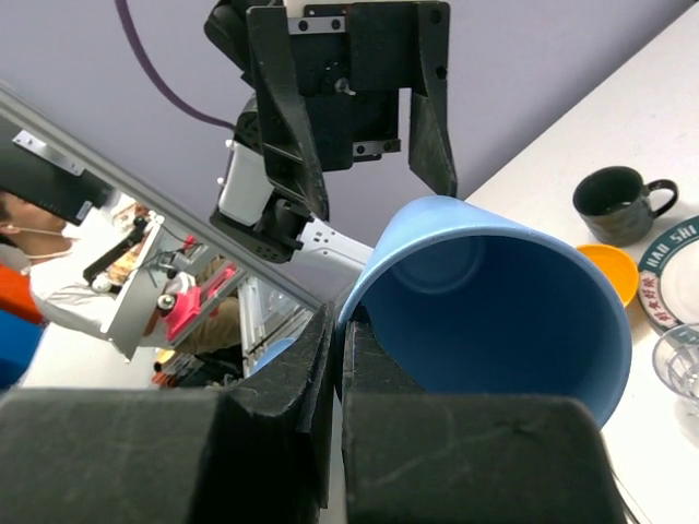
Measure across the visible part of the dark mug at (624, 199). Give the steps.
Actual size ≈ 10.7 cm
Opposite edges: (597, 172), (651, 226)
Apparent size = √((651 − 597)² + (226 − 172)²) = 76 px
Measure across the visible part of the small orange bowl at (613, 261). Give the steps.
Actual size ≈ 8.6 cm
Opposite edges: (597, 245), (636, 291)
Apparent size = √((636 − 597)² + (291 − 245)²) = 60 px
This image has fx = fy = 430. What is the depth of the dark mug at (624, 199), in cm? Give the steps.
Depth = focal length × actual size ÷ apparent size = 430 × 10.7 ÷ 76 = 60.5 cm
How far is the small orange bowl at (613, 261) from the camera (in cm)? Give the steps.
Depth = focal length × actual size ÷ apparent size = 430 × 8.6 ÷ 60 = 61.6 cm
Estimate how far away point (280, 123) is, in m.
0.26
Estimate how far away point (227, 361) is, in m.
1.91
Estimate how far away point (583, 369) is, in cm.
13.9
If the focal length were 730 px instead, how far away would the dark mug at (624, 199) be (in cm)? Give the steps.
Depth = focal length × actual size ÷ apparent size = 730 × 10.7 ÷ 76 = 102.8 cm
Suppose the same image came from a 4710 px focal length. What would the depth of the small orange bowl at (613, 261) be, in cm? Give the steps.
Depth = focal length × actual size ÷ apparent size = 4710 × 8.6 ÷ 60 = 675.1 cm
